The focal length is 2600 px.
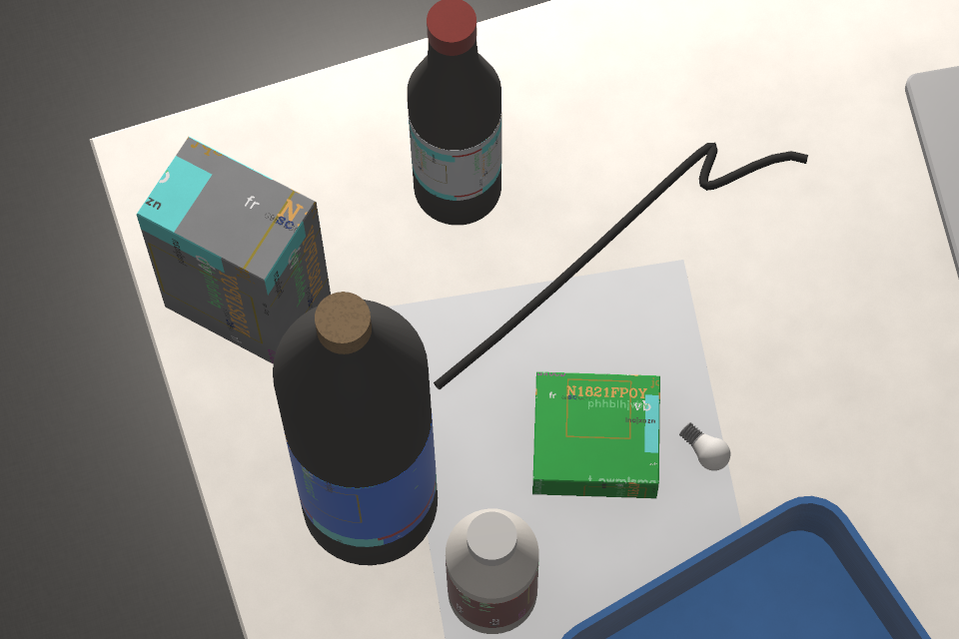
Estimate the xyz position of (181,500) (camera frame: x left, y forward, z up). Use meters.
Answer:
(0.304, 2.654, -0.185)

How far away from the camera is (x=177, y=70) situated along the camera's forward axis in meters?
2.842

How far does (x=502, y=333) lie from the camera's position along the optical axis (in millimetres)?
1720

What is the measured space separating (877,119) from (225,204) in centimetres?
47.3

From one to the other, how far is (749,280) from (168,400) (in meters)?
1.086

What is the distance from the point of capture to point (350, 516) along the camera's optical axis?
157.3 cm

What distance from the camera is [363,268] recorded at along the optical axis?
1746 mm

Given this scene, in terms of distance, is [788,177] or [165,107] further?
[165,107]

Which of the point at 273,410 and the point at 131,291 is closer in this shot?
the point at 273,410

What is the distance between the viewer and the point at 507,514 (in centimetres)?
158.8

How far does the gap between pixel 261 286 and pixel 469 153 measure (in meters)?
0.167

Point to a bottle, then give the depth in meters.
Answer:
(359,427), 1.444 meters

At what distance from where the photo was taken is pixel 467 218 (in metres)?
1.748

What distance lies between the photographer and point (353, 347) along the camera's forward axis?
1.398m

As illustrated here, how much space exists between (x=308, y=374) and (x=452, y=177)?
0.294 m

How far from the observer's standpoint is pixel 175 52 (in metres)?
2.851

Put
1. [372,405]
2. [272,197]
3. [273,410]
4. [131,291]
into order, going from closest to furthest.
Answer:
[372,405] → [272,197] → [273,410] → [131,291]

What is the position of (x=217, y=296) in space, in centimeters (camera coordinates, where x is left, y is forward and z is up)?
(16.7, 165.5, 1.5)
